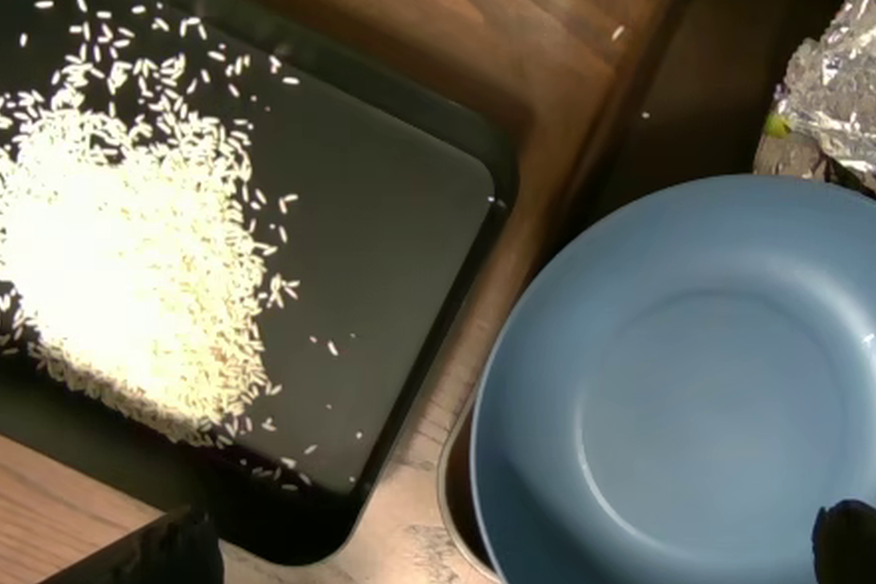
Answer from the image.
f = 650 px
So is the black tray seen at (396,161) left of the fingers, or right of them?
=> Left
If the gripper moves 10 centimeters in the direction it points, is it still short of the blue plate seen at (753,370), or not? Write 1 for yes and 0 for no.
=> 1
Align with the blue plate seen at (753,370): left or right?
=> Right
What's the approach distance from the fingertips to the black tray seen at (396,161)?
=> 8.0 inches
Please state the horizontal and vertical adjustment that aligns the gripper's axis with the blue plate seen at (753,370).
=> 4.1 inches to the right / 2.8 inches down
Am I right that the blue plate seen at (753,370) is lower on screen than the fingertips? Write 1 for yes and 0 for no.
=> 0
